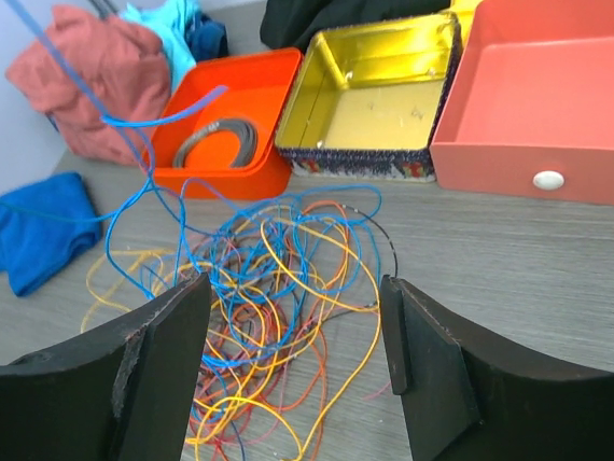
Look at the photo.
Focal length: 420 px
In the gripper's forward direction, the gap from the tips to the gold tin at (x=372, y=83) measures 0.385 meters.
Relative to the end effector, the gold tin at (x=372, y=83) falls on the right.
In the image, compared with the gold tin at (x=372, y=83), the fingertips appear lower.
